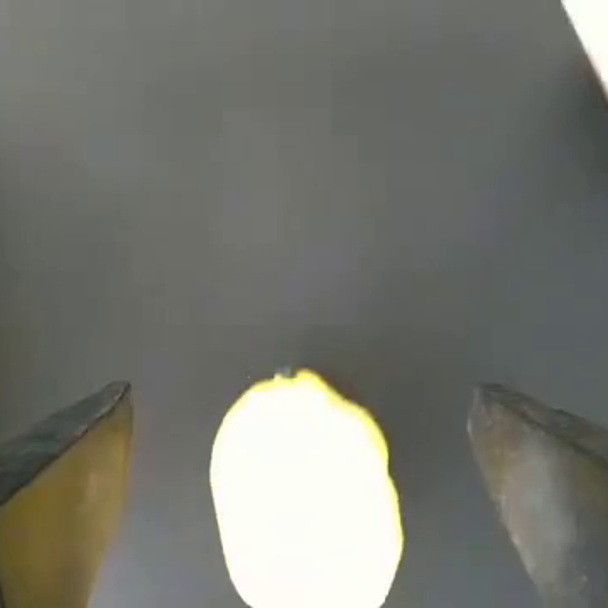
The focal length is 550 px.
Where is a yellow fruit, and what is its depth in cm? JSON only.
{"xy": [304, 490], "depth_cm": 11.9}
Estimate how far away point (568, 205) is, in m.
0.173
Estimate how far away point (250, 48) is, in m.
0.181
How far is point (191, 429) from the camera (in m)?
0.177
